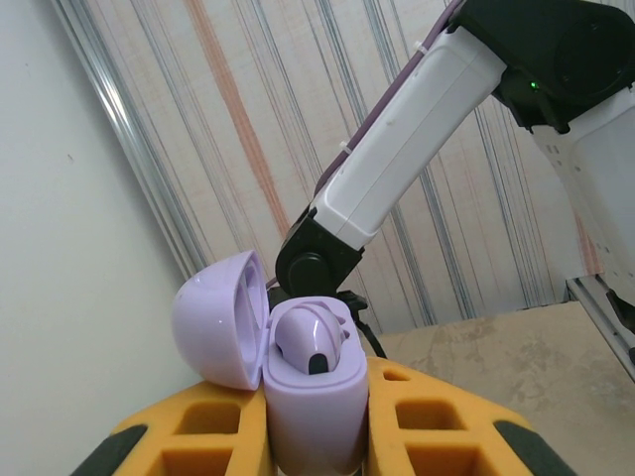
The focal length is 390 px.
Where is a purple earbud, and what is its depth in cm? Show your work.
Location: (310, 334)
Edges: (309, 302), (309, 374)
Apparent span = 374 − 302 = 72 px
Physical span ≈ 1.4 cm
Distance = focal length × physical span ÷ apparent span = 390 × 1.4 ÷ 72 = 7.6 cm
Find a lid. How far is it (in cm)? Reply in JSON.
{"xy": [221, 304], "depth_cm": 6.9}
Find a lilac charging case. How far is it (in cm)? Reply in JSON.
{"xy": [223, 326], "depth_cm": 6.7}
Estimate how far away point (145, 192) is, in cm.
85.3
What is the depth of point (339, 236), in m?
0.320
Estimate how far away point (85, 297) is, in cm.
72.0
